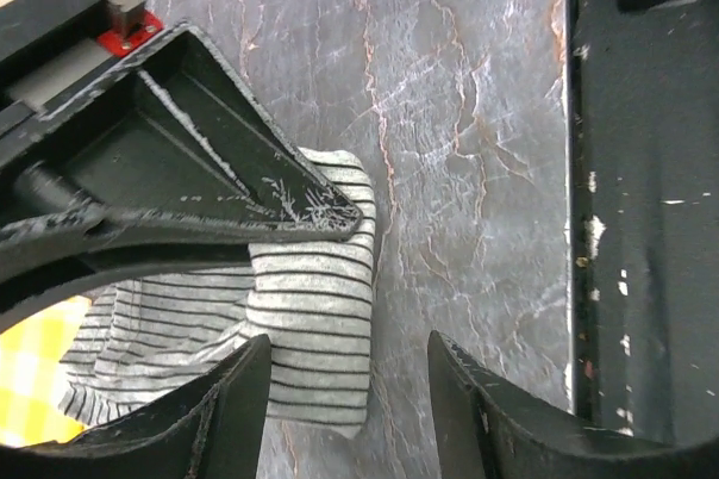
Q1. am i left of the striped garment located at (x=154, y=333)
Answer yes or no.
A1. no

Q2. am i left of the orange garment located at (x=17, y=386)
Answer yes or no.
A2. no

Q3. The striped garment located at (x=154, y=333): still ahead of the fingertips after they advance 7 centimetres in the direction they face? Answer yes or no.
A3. no

